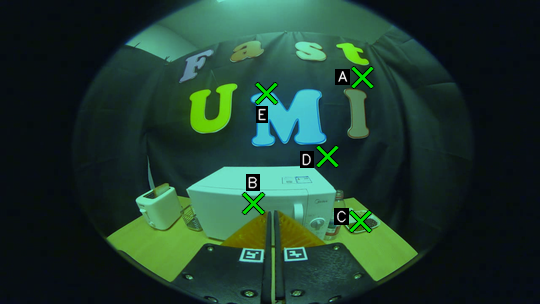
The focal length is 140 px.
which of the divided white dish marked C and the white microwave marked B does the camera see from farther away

The divided white dish.

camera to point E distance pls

62.5 cm.

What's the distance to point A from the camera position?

54.2 cm.

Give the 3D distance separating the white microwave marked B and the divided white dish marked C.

43.5 cm.

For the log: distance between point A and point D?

57.9 cm.

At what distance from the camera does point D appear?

63.3 cm.

